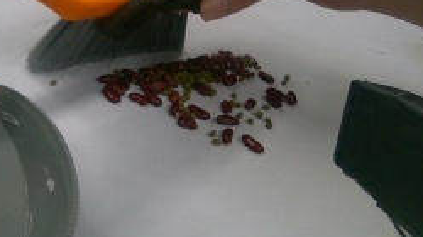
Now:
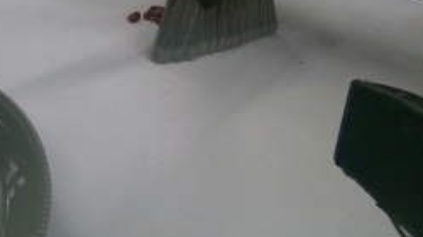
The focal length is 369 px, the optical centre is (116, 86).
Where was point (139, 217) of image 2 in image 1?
[156, 222]
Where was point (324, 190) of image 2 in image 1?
[330, 203]
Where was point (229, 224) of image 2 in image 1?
[241, 232]
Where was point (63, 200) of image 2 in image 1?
[84, 203]
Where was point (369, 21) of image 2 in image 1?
[372, 45]
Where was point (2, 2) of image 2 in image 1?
[22, 15]
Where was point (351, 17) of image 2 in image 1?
[354, 41]
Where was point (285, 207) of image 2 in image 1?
[293, 218]
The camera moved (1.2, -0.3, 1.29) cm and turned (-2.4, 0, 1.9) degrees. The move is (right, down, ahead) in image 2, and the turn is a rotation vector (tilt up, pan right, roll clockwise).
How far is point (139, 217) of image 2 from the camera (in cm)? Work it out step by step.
In image 1: (156, 222)
Lens distortion: small
Without the rotation = (156, 222) rotated by (2.4, 0, -1.9) degrees = (160, 203)
Shift in x = 160 - 139 = 21 px
Pixels from centre = 160 - 116 = 44 px
Depth = (focal length * move right - pixels from centre * move ahead) / shift = (369 * 1.2 - 44 * 1.29) / 21 = (442.8 - 56.76) / 21 = 386.04 / 21 = 18.4 cm
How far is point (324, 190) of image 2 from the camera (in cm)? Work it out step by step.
In image 1: (330, 203)
Lens distortion: small
Without the rotation = (330, 203) rotated by (2.4, 0, -1.9) degrees = (331, 179)
Shift in y = 179 - 190 = -11 px
Pixels from centre = 179 - 86 = 93 px
Depth = (focal length * move down - pixels from centre * move ahead) / shift = (369 * (-0.3) - 93 * 1.29) / (-11) = (-110.7 - 119.97) / (-11) = -230.67 / (-11) = 21.0 cm
